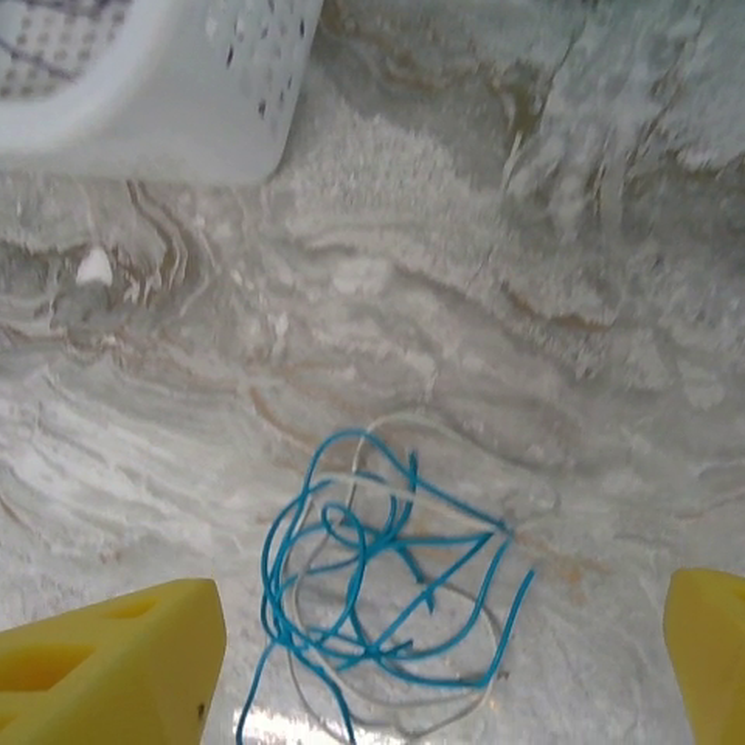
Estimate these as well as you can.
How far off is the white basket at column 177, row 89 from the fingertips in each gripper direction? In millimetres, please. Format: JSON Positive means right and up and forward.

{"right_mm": -71, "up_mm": 72, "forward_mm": 113}

